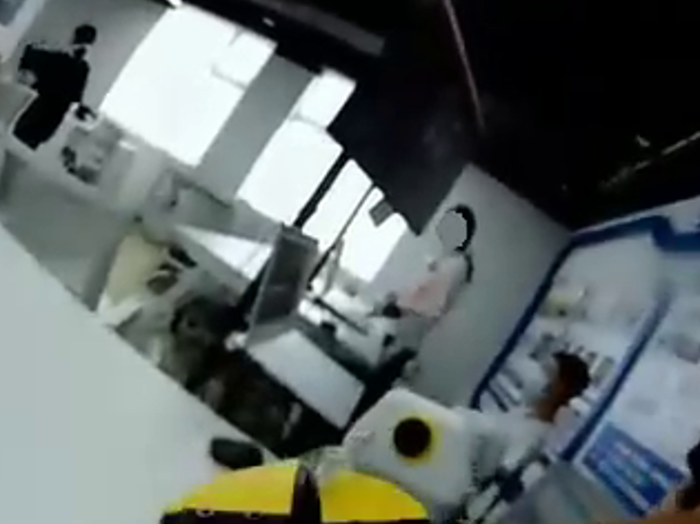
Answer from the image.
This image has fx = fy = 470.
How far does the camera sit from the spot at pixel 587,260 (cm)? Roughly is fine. 371 centimeters
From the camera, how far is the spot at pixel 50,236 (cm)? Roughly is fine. 94 centimeters
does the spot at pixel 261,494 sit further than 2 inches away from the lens yes
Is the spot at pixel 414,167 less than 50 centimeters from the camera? no
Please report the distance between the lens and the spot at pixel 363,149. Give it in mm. 803 millimeters
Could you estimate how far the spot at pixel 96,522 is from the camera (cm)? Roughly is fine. 38 centimeters
